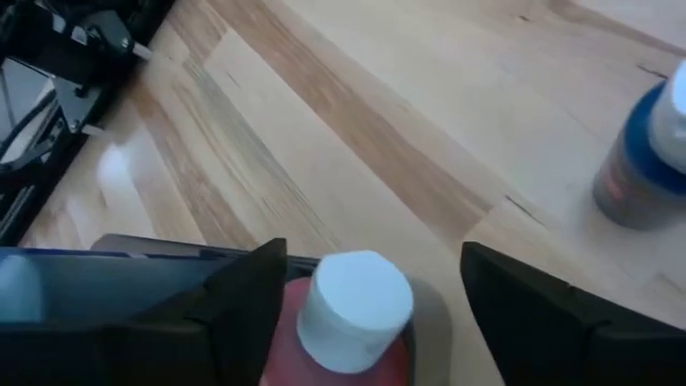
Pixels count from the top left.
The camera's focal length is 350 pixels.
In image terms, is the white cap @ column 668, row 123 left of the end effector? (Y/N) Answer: N
